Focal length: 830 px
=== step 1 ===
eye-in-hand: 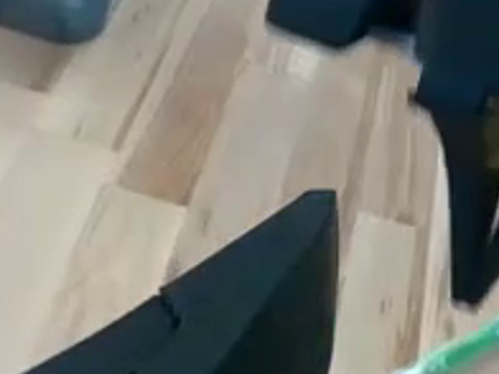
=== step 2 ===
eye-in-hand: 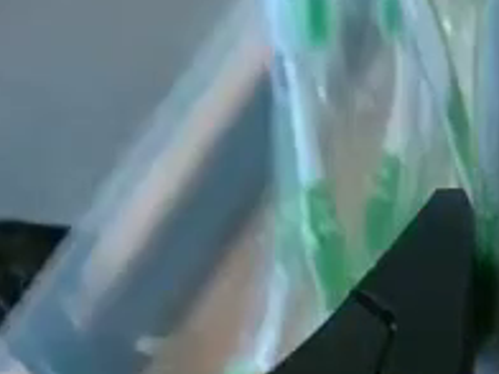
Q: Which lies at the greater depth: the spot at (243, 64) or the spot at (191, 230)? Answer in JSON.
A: {"answer": "spot at (191, 230)"}
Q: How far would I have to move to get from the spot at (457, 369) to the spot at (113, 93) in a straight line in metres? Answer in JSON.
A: {"answer_m": 1.337}
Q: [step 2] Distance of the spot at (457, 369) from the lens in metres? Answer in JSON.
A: {"answer_m": 0.063}
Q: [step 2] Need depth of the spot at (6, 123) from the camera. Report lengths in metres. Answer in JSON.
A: {"answer_m": 1.442}
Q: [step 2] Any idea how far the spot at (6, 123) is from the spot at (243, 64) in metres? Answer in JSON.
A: {"answer_m": 1.283}
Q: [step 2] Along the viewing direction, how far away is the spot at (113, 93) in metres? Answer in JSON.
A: {"answer_m": 1.371}
